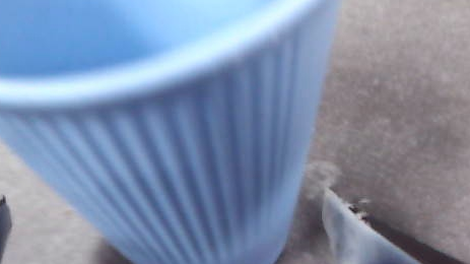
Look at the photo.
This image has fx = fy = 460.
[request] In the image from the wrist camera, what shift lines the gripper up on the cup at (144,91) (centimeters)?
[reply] Approximately 0.3 cm left and 5.5 cm up.
